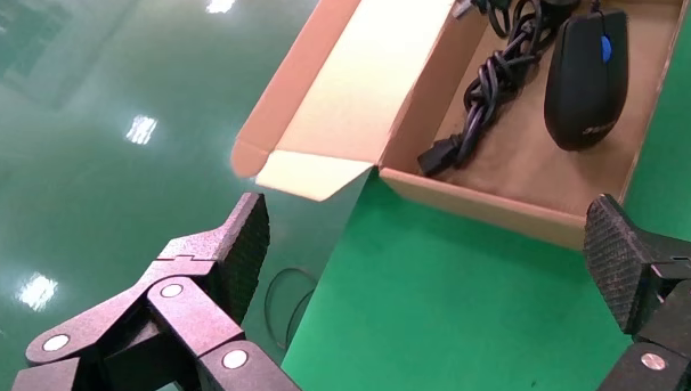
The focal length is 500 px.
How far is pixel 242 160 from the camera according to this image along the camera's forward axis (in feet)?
1.648

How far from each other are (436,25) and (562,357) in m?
0.305

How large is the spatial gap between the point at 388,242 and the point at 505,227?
10.1 centimetres

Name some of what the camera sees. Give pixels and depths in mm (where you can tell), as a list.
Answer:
- hinged lid [367, 53]: 489 mm
- power cord [494, 75]

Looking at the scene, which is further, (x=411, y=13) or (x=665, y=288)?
(x=411, y=13)

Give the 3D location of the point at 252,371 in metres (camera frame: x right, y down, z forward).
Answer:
(-0.015, 0.030, 0.086)

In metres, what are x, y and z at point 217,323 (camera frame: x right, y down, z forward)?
(-0.024, 0.025, 0.099)

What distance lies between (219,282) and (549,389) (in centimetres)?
28.3

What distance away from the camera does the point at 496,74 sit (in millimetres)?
395

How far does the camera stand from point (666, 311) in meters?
0.091

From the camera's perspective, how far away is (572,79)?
0.302m

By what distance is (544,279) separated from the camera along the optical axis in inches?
13.74

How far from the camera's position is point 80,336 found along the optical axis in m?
0.100

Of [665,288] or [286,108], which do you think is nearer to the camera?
[665,288]

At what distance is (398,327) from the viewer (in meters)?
0.391

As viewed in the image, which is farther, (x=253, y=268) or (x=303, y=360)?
(x=303, y=360)

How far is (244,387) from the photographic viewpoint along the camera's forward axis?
0.083 metres

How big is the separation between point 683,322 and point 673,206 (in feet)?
0.944
